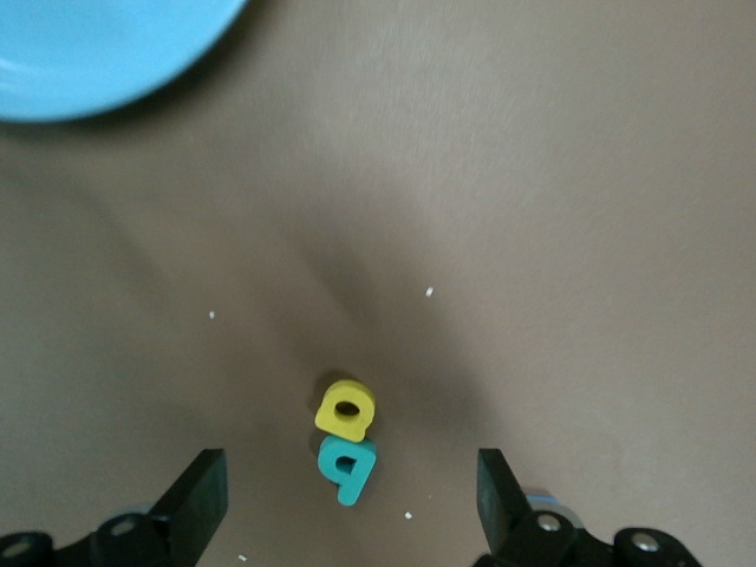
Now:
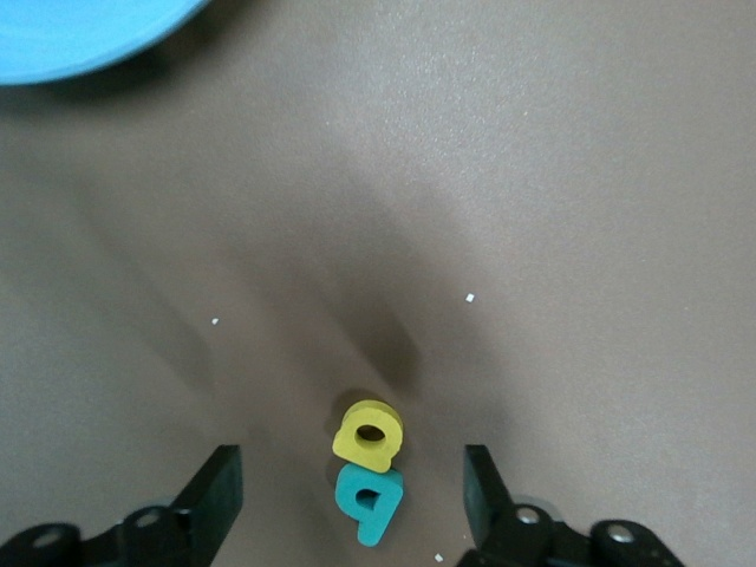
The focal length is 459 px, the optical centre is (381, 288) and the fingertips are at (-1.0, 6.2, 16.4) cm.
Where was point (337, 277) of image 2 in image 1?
[317, 274]
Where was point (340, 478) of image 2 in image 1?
[322, 448]
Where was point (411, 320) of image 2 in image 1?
[381, 311]
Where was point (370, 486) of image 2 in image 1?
[347, 453]
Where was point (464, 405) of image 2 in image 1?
[427, 383]
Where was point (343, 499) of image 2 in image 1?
[324, 465]
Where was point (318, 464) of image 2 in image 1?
[302, 436]
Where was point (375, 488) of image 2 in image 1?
[351, 455]
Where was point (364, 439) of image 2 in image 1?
[341, 414]
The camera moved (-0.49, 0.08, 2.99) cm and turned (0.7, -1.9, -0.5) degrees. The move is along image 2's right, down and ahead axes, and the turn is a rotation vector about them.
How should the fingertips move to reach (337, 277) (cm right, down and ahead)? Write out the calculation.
Same point in image 1: (317, 274)
Lens distortion: small
Without the rotation = (317, 274) rotated by (-0.7, 1.9, 0.5) degrees = (333, 279)
Shift in x = 333 − 337 = -4 px, too small to triangulate
Depth ≈ 16.8 cm
Right of the camera = (x − centre x) × depth / focal length = (337 − 381) × 16.8 / 459 = -1.6 cm
Down from the camera = (y − centre y) × depth / focal length = (277 − 288) × 16.8 / 459 = -0.4 cm
Offset = (right, down, depth) − fingertips = (-1.6, -0.4, 16.8) − (-1.0, 6.2, 16.4) = (-0.6, -6.6, 0.4) cm
Between the fingers? no
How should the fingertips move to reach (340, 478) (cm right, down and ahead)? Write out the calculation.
Same point in image 1: (322, 448)
Lens distortion: small
Without the rotation = (322, 448) rotated by (-0.7, 1.9, 0.5) degrees = (336, 453)
Shift in y = 453 − 478 = -25 px
Pixels from centre = 453 − 288 = 165 px
Depth = (focal length × move down − pixels from centre × move ahead) / shift = (459 × 0.08 − 165 × 2.99) / (-25) = (36.72 − 493.35) / (-25) = -456.63 / (-25) = 18.3 cm
Right of the camera = (x − centre x) × depth / focal length = (340 − 381) × 18.3 / 459 = -1.6 cm
Down from the camera = (y − centre y) × depth / focal length = (478 − 288) × 18.3 / 459 = 7.6 cm
Offset = (right, down, depth) − fingertips = (-1.6, 7.6, 18.3) − (-1.0, 6.2, 16.4) = (-0.6, 1.4, 1.9) cm
Between the fingers? no
